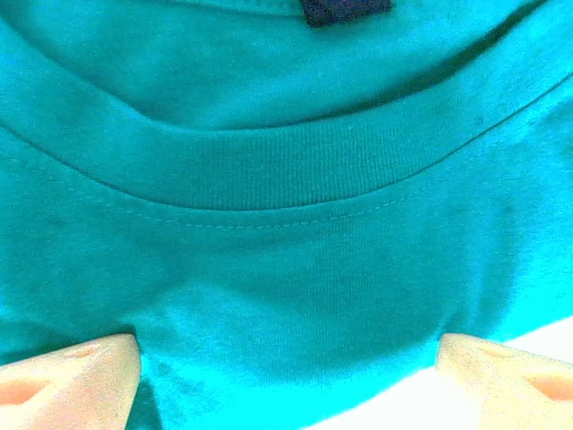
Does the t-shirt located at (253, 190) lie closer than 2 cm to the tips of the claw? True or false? false
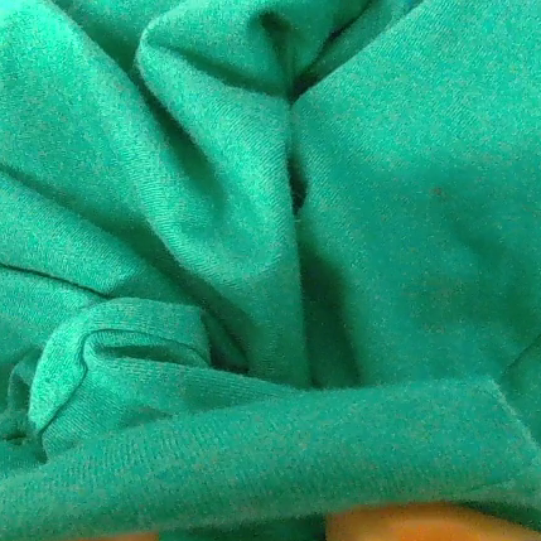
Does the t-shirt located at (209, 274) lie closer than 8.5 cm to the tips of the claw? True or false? true
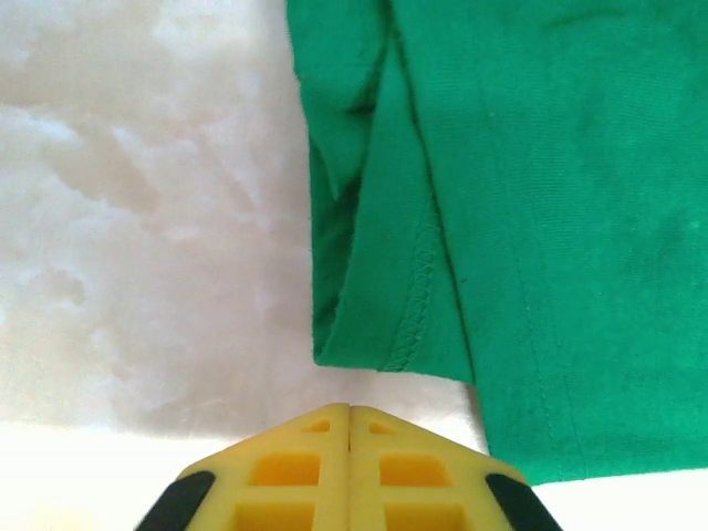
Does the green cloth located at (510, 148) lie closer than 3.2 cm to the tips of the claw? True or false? false
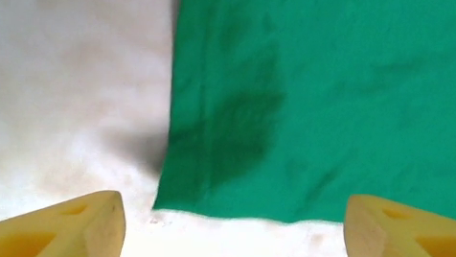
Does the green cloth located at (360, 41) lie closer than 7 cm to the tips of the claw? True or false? false
